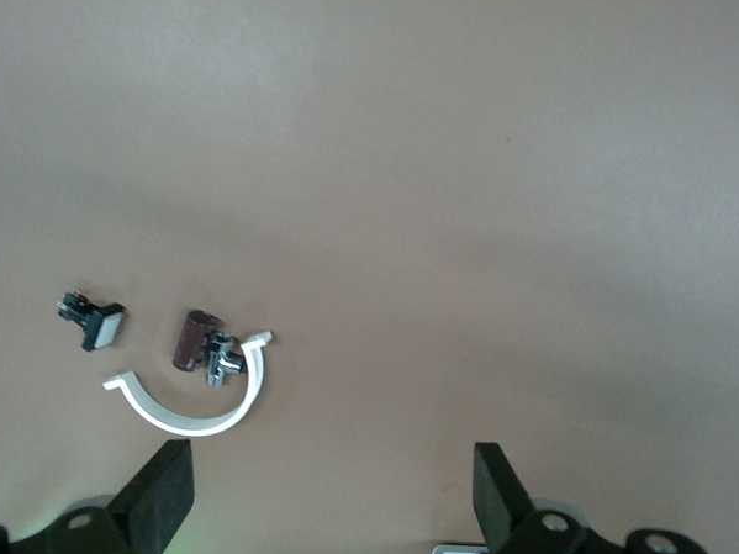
I'd like the distance from the camera to the black clip at (94, 322).
A) 291 millimetres
B) 492 millimetres
Answer: B
Is the spot at pixel (494, 88) or the spot at pixel (189, 385) the nearer one?
A) the spot at pixel (189, 385)
B) the spot at pixel (494, 88)
Answer: B
Is the separation between the spot at pixel (184, 290) and the camera under 300 millimetres?
A) No
B) Yes
Answer: A
quick check: the spot at pixel (478, 473) or the spot at pixel (311, 264) closer to cam?
A) the spot at pixel (478, 473)
B) the spot at pixel (311, 264)
Answer: A
Camera distance of the spot at pixel (262, 111)?
A) 454 millimetres
B) 122 millimetres
C) 189 millimetres
D) 293 millimetres
Answer: A
Quick one: depth of the spot at pixel (428, 312)?
A) 712 millimetres
B) 493 millimetres
C) 1486 millimetres
D) 1029 millimetres
Answer: B
So how far is the spot at pixel (478, 473) from the black clip at (94, 322)?
A) 474 millimetres
B) 719 millimetres
C) 1091 millimetres
Answer: A
